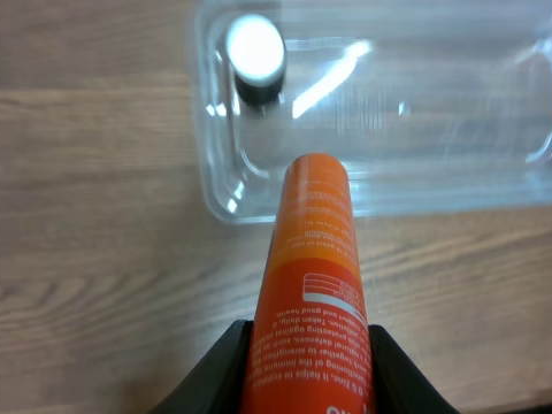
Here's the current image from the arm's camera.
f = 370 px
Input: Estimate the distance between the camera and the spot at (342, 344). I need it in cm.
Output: approx. 7.5 cm
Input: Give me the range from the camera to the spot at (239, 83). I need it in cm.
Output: approx. 22.3 cm
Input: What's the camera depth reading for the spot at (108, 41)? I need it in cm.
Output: approx. 30.0 cm
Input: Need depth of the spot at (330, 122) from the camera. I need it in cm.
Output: approx. 31.7 cm
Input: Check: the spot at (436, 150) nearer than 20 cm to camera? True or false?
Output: false
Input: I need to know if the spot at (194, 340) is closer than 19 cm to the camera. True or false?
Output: false
